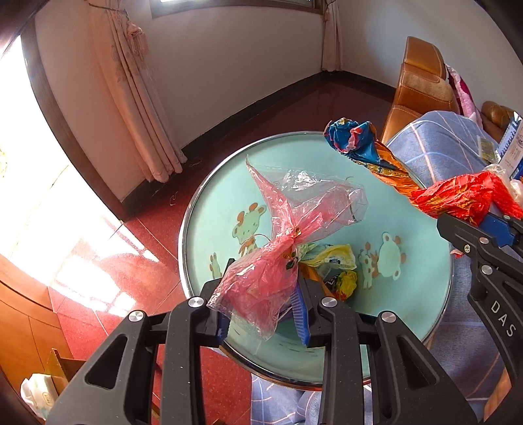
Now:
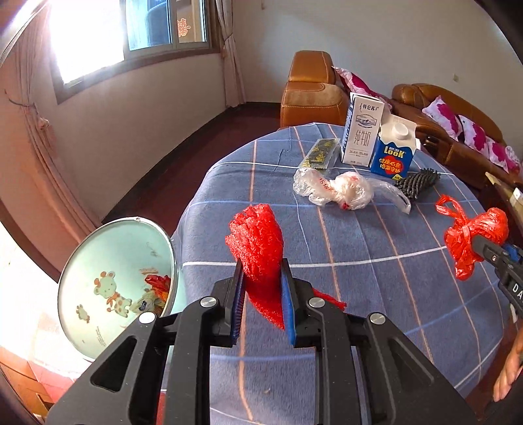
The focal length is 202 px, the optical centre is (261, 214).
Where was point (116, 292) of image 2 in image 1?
[253, 237]
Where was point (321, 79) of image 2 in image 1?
[435, 72]
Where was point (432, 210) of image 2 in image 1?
out of view
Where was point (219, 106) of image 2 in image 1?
[315, 67]
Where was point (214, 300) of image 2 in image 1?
on the gripper
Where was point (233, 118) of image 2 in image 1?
[327, 83]
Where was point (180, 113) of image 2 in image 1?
[280, 62]
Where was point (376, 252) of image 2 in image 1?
out of view
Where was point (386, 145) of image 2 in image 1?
out of view
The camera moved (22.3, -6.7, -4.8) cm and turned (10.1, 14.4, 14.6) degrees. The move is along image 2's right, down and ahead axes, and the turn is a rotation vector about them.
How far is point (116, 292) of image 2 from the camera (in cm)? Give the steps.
Same point in image 1: (253, 237)
Lens distortion: too large to triangulate
Depth ~ 29.8 cm
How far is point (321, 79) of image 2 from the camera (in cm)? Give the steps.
Same point in image 1: (435, 72)
Lens distortion: too large to triangulate
Depth ~ 99.2 cm
